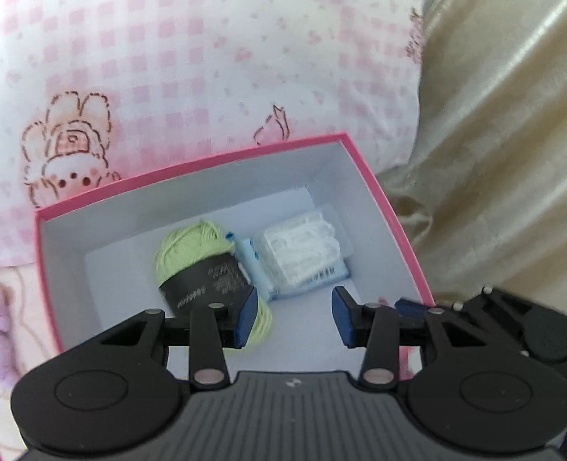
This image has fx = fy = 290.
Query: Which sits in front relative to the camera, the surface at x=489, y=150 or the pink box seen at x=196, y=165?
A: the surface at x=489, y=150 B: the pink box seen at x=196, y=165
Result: B
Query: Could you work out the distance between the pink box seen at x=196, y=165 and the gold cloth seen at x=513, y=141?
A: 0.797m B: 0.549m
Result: B
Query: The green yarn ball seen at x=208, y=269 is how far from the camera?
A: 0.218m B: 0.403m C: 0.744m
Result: A
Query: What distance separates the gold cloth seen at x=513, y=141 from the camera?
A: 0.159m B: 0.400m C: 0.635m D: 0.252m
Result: B
